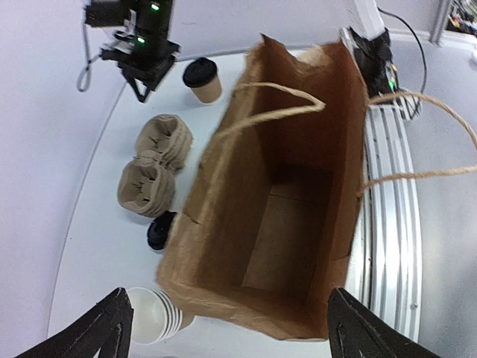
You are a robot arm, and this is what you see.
| camera-to-black lid @ (201, 72) distance | 549 mm. |
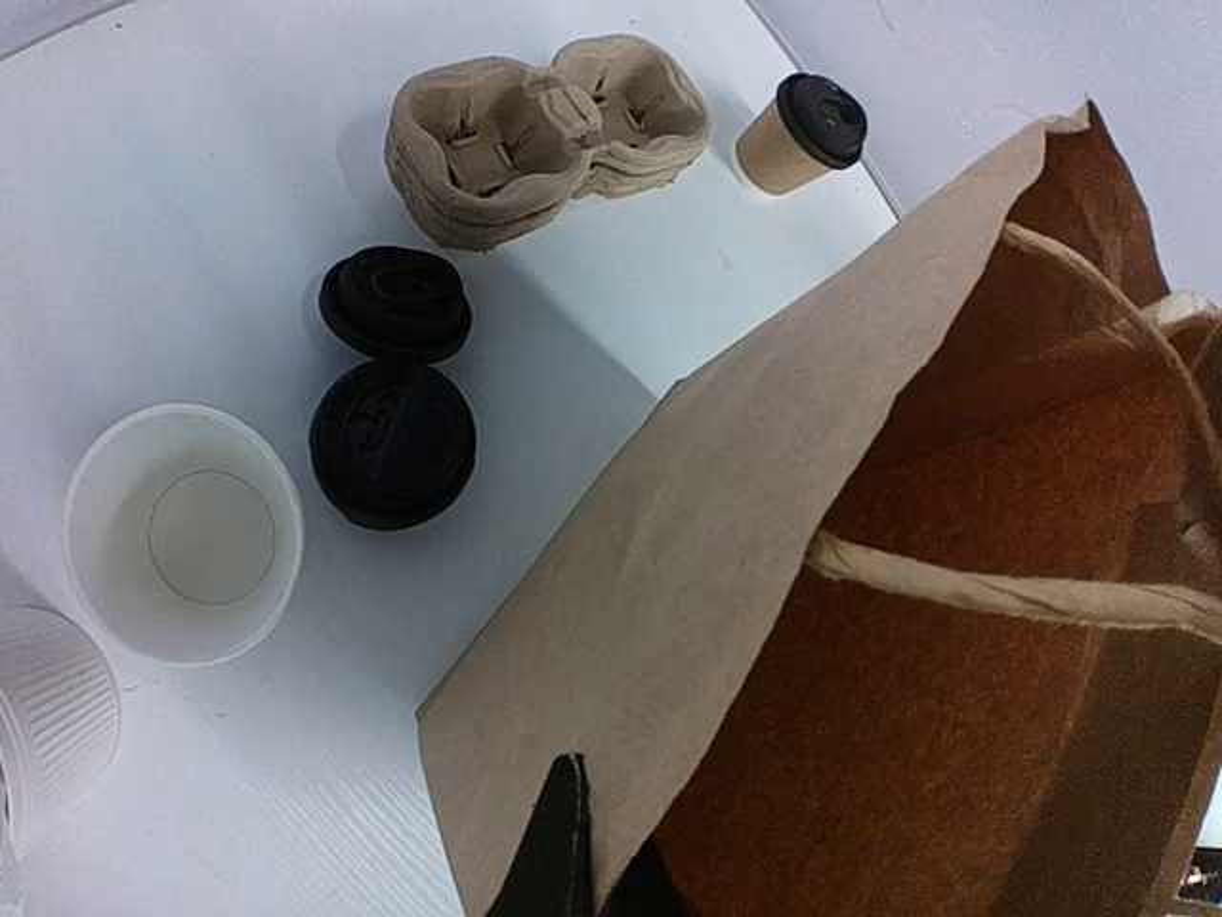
| camera-to-round black lid @ (392, 430) distance | 329 mm. |
